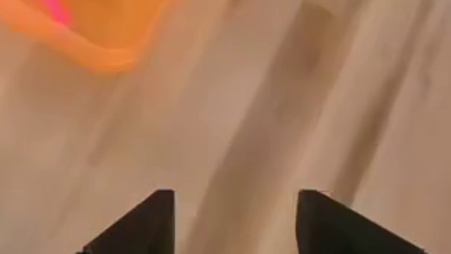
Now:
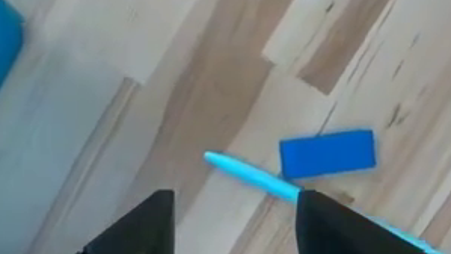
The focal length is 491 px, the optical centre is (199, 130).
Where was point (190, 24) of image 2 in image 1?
out of view
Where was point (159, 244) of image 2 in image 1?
on the gripper
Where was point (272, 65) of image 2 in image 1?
out of view
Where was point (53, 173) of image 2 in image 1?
out of view
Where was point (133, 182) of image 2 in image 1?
out of view
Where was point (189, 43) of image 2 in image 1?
out of view
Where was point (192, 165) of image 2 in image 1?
out of view
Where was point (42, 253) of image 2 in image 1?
out of view
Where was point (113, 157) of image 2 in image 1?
out of view
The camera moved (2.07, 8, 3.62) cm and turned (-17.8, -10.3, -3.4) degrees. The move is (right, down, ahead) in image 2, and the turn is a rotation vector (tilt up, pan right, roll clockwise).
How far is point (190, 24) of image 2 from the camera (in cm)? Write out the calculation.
Match in image 1: out of view, so can't triangulate
Estimated depth: about 26.5 cm
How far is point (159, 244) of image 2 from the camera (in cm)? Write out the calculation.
Match in image 1: it moves with the camera, so can't triangulate
Estimated depth: about 8.2 cm
